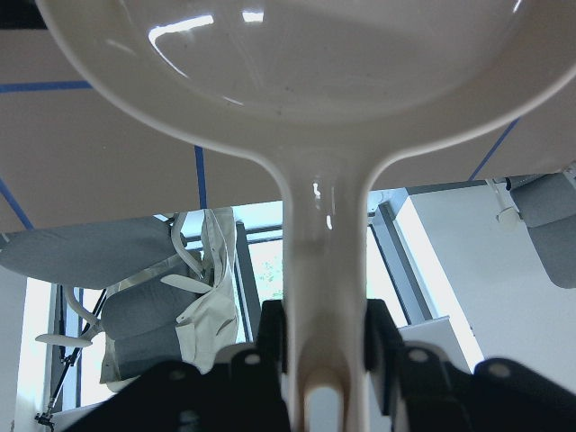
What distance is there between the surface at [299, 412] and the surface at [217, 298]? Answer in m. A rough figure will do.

It's about 1.32 metres.

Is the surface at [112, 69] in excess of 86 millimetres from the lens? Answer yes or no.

yes

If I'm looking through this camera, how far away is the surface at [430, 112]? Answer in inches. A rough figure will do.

That's 7 inches.

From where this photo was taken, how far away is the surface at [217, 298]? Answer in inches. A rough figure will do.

56 inches, roughly.

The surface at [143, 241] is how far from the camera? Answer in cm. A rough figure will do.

It's roughly 129 centimetres from the lens.

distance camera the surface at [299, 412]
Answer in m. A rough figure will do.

Roughly 0.14 metres.

